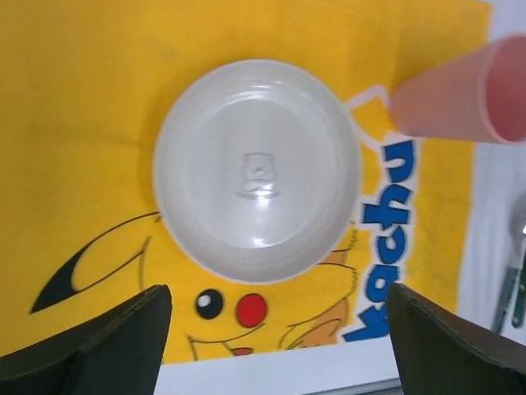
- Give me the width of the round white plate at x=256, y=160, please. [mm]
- Just about 196 mm.
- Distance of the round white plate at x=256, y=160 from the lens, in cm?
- Looks like 37.3 cm.
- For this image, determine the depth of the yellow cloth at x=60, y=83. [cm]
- About 30.4 cm.
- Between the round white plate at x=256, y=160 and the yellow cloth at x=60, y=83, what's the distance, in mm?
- 169 mm
